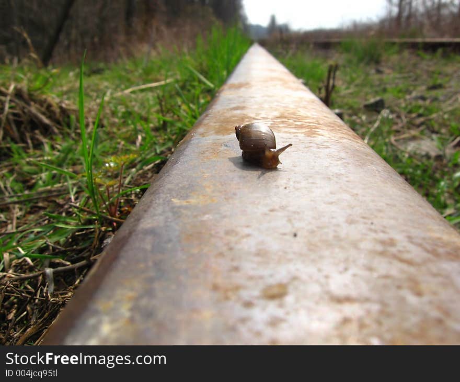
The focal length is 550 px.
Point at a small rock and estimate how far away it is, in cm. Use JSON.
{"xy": [422, 147], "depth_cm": 90.5}
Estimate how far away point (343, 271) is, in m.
0.381
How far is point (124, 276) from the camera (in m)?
0.381
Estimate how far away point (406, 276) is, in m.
0.380
